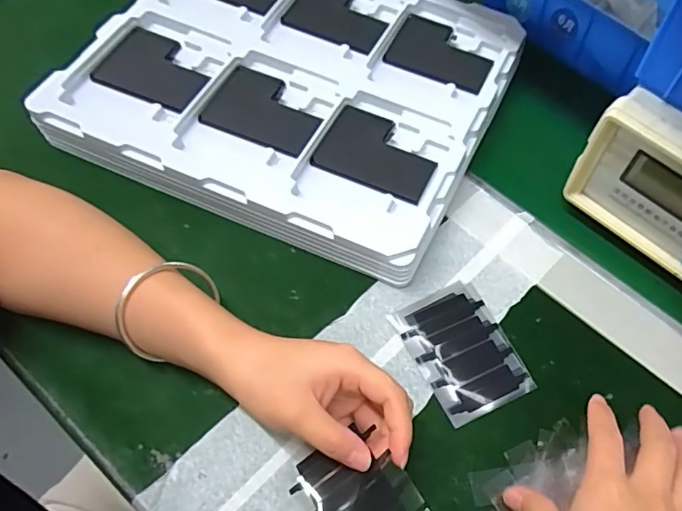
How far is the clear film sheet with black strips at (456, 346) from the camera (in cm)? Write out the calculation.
Edge pixels: (427, 298), (497, 409)
True size ≈ 9.5 cm
Size in pixels = sqrt((497 - 427)^2 + (409 - 298)^2) = 131 px
Focal length ≈ 500 px
Distance = focal length * true size / size in pixels = 500 * 9.5 / 131 = 36.3 cm
